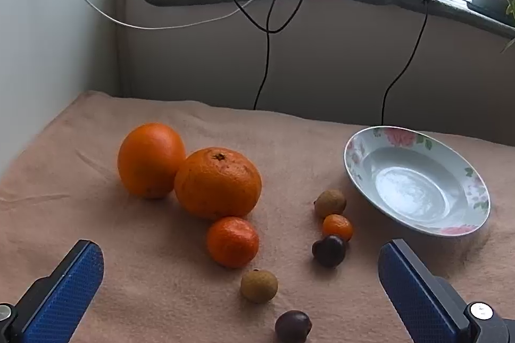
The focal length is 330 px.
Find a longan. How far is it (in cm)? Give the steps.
Pixel: (259, 286)
Edge pixels: (239, 285), (278, 288)
Size in pixels = sqrt((278 - 239)^2 + (288 - 285)^2) = 39 px
Real size ≈ 2.7 cm
Distance = focal length * real size / size in pixels = 330 * 2.7 / 39 = 22.8 cm
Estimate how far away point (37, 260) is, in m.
0.219
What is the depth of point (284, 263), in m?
0.252
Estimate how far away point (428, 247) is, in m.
0.266
